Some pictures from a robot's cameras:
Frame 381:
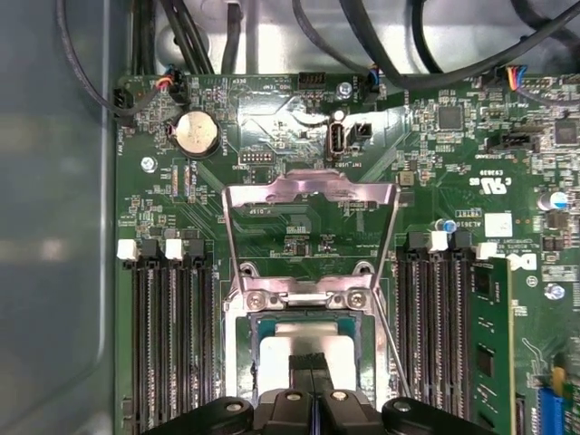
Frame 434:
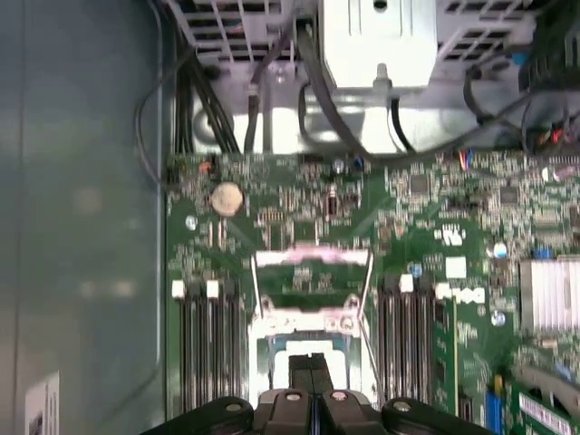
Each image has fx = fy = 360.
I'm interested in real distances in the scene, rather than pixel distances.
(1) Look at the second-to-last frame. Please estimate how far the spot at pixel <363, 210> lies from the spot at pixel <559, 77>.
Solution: 11.9 centimetres
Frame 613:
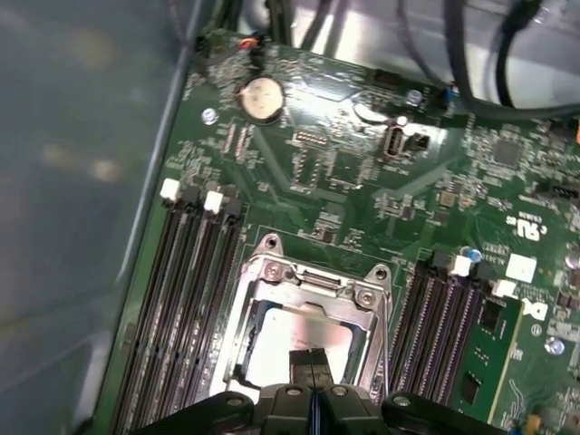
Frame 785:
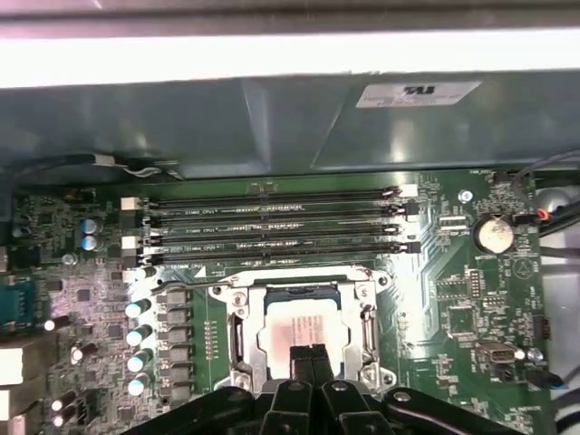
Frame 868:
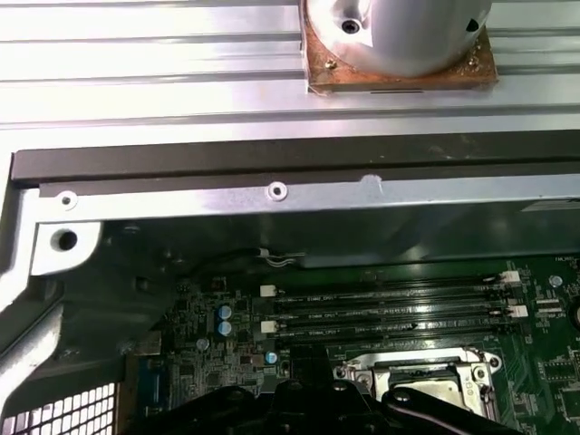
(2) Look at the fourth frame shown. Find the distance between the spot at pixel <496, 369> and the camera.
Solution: I'd say 20.5 centimetres.
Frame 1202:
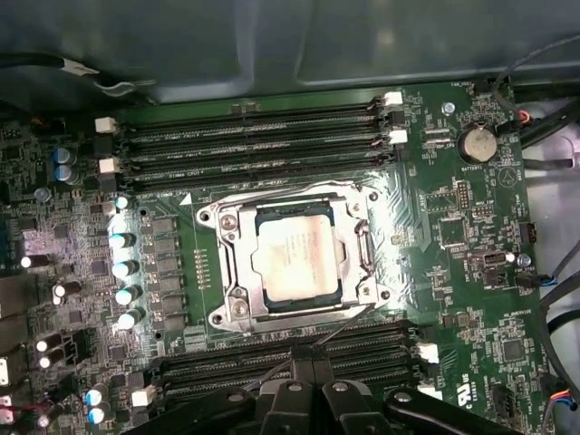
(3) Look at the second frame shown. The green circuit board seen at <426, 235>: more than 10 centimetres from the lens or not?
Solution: Yes
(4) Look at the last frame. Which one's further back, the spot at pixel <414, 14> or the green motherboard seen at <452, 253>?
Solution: the green motherboard seen at <452, 253>
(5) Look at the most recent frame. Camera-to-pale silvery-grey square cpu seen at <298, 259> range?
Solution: 19.1 centimetres from the camera.
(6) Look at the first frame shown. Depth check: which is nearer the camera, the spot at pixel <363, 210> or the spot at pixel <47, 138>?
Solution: the spot at pixel <47, 138>
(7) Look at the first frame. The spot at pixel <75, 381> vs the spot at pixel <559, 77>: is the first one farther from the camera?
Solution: No
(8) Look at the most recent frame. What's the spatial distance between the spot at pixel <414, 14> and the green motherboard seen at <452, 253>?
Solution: About 13.0 centimetres.
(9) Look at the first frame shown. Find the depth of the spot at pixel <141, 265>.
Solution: Somewhere near 16.2 centimetres.
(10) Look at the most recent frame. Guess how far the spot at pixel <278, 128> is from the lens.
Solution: It's 19.8 centimetres away.
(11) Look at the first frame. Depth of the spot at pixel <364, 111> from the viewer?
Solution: Roughly 17.5 centimetres.
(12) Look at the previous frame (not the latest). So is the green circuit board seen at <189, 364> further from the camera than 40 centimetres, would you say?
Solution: No
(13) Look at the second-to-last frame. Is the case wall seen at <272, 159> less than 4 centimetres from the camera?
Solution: No
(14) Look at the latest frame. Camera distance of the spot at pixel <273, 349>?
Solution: I'd say 19.4 centimetres.
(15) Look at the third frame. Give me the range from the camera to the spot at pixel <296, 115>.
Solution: Its depth is about 17.8 centimetres.
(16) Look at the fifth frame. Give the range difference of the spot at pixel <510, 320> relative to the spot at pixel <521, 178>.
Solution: By about 12.5 centimetres.
